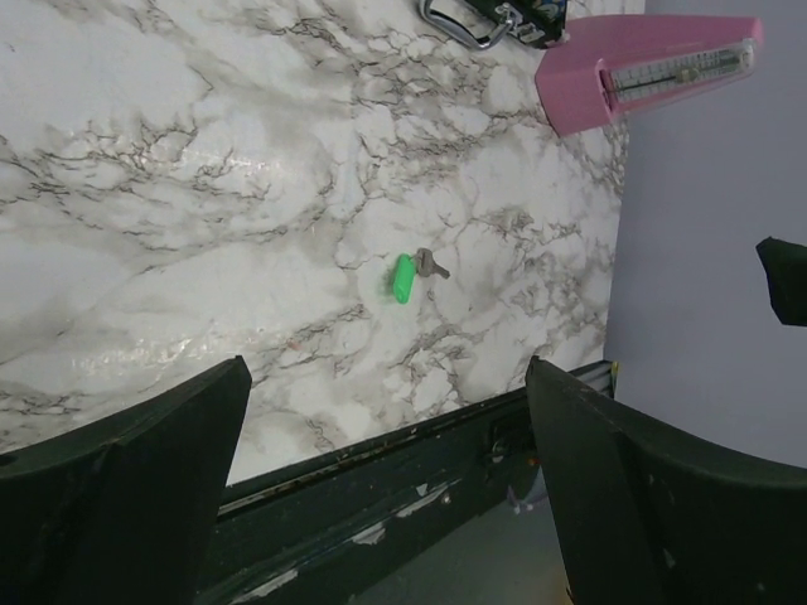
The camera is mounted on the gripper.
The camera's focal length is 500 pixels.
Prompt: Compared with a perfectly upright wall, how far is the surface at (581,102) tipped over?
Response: Around 8 degrees

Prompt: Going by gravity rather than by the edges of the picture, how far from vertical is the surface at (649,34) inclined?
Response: Around 6 degrees

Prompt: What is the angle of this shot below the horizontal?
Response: Around 41 degrees

